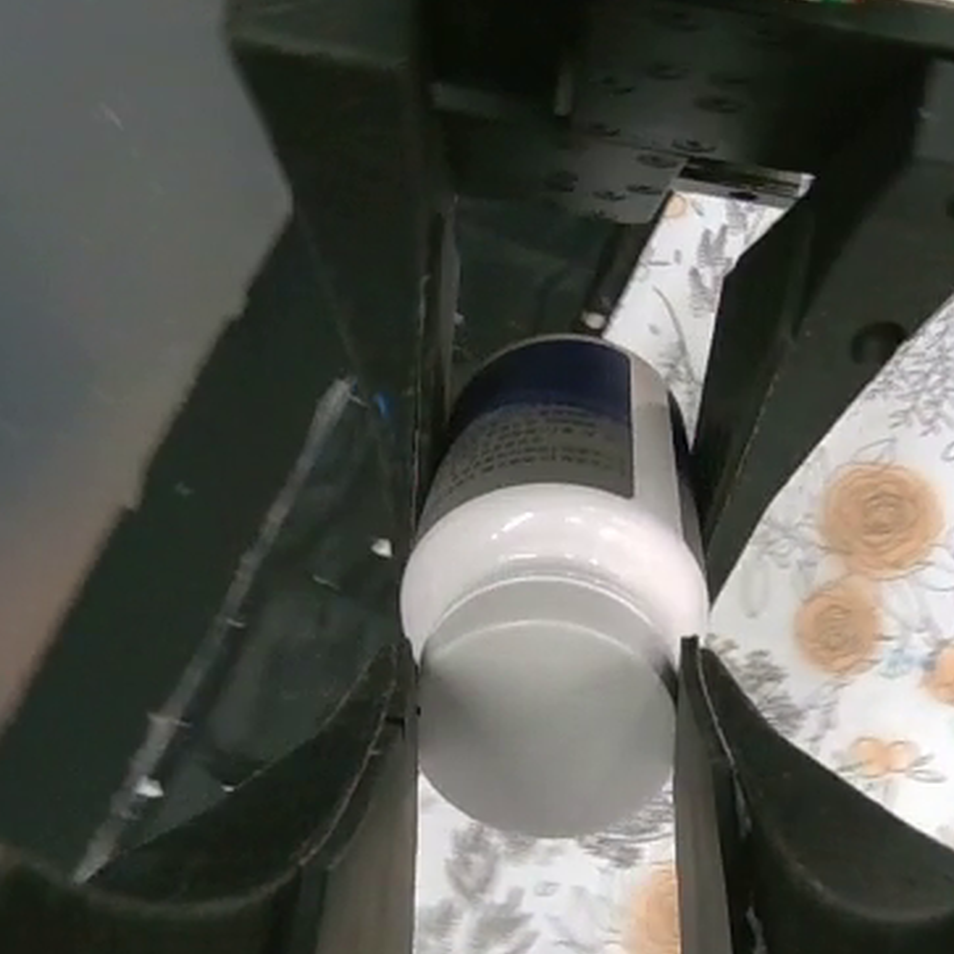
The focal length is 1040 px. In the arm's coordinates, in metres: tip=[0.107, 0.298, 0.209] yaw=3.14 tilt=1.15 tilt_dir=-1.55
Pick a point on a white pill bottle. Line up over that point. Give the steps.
White pill bottle: at (553, 600)
Going straight down, the gripper lands at: (559, 672)
Offset right in the picture ≈ 0.000 m
Offset up in the picture ≈ 0.009 m
Picture right, in the arm's axes = (cos(yaw), sin(yaw)) = (cos(3.14), sin(3.14)) = (-1.000, 0.002)
Picture up, in the arm's axes = (-sin(yaw), cos(yaw)) = (-0.002, -1.000)
Move = offset right × picture right + offset up × picture up = 0.000 × (-1.000, 0.002) + 0.009 × (-0.002, -1.000) = (0.000, -0.009) m
Target = tip + move = (0.107, 0.298) + (0.000, -0.009) = (0.107, 0.289) m
Distance to move = √(0.000² + (-0.009)²) = 0.009 m
Lined up already (within 0.02 m)? 0.009 < 0.02, so yes
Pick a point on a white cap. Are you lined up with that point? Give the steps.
White cap: at (542, 692)
Going straight down, the gripper lands at: (559, 672)
Offset right in the picture ≈ -0.002 m
Offset up in the picture ≈ -0.003 m
Picture right, in the arm's axes = (cos(yaw), sin(yaw)) = (cos(3.14), sin(3.14)) = (-1.000, 0.002)
Picture up, in the arm's axes = (-sin(yaw), cos(yaw)) = (-0.002, -1.000)
Move = offset right × picture right + offset up × picture up = -0.002 × (-1.000, 0.002) + (-0.003) × (-0.002, -1.000) = (0.002, 0.003) m
Target = tip + move = (0.107, 0.298) + (0.002, 0.003) = (0.109, 0.301) m
Distance to move = √(0.002² + 0.003²) = 0.004 m
Lined up (within 0.02 m)? 0.004 < 0.02, so yes
